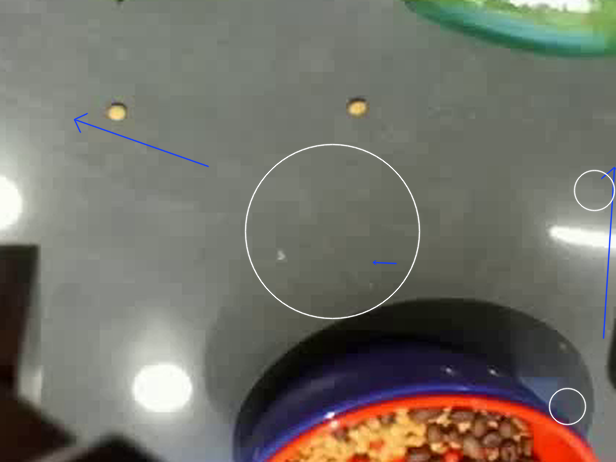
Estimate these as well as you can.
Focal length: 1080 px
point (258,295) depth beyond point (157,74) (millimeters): 63
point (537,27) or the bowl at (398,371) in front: point (537,27)
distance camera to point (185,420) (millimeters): 431
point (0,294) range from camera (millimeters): 134
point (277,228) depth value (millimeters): 383
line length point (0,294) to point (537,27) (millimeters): 176
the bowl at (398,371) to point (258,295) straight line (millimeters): 56
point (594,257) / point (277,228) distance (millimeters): 119
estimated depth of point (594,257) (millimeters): 417
